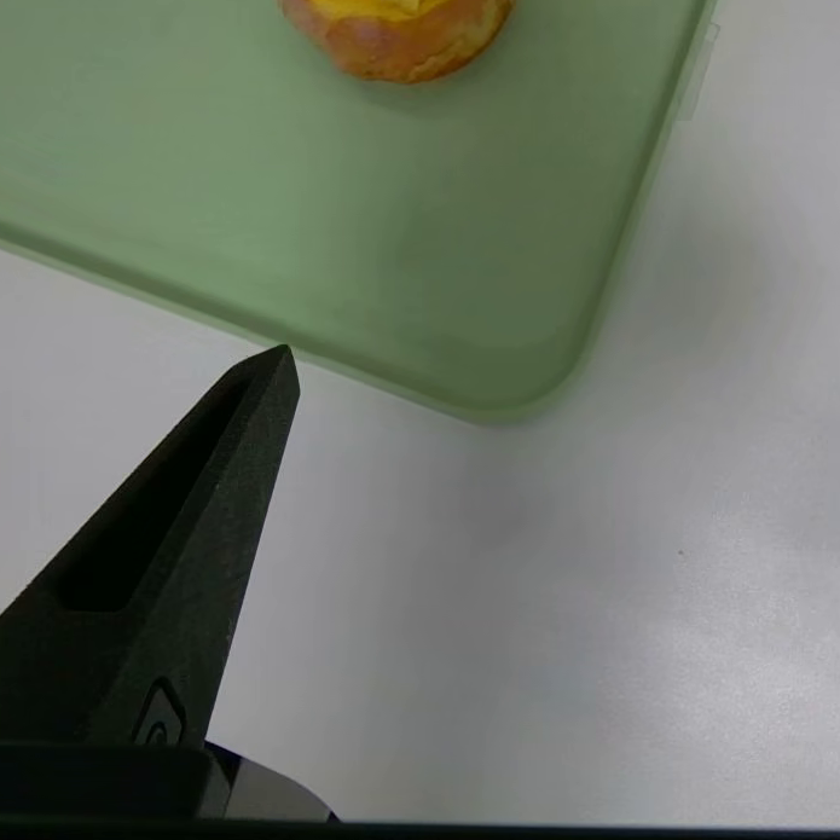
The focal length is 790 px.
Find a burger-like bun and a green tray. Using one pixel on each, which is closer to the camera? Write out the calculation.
Burger-like bun: at (403, 25), depth ≈ 22.0 cm
Green tray: at (97, 113), depth ≈ 27.2 cm
Comparison: 22.0 < 27.2
Closer: burger-like bun
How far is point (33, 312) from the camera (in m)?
0.280
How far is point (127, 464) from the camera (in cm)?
27.8
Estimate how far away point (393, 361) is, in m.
0.261
